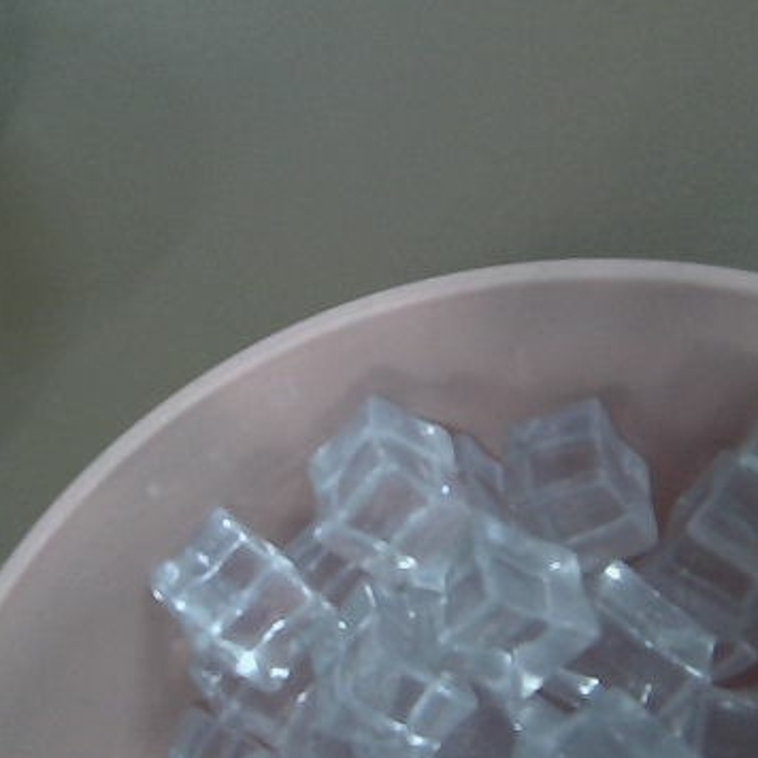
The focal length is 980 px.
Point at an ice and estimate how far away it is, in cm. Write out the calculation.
Location: (575, 482)
Edge pixels: (549, 413), (606, 558)
Size in pixels = √((606 - 549)² + (558 - 413)²) = 156 px
Actual size ≈ 2.7 cm
Distance = focal length × actual size / size in pixels = 980 × 2.7 / 156 = 17.0 cm
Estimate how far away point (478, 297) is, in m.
0.154
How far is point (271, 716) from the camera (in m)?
0.175
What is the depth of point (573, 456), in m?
0.173
